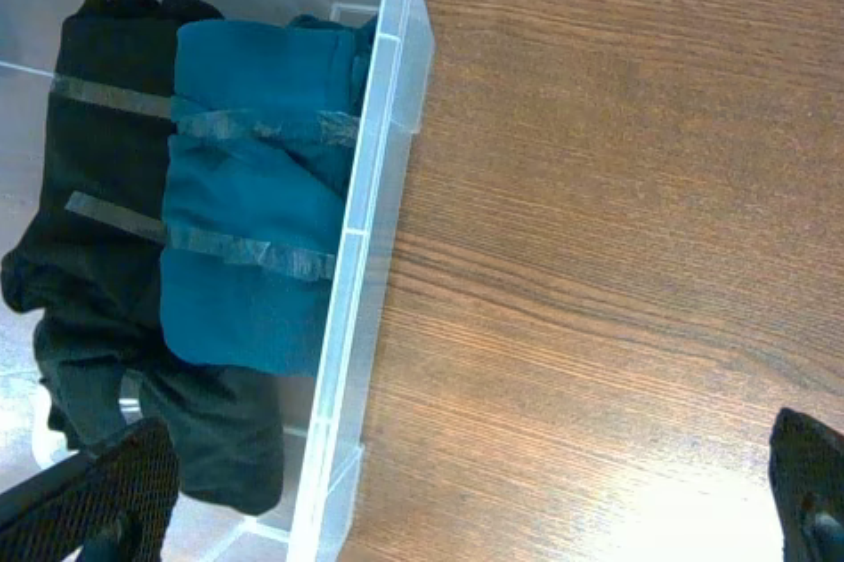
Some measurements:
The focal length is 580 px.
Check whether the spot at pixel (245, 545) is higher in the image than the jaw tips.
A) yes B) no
B

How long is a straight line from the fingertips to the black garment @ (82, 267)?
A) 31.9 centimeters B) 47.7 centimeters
A

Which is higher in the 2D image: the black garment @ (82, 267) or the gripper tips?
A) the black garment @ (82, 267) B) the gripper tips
A

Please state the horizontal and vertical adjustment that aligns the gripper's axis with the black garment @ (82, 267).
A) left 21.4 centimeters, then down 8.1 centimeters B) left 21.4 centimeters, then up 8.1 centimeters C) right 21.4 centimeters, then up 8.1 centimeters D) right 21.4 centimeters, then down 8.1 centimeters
A

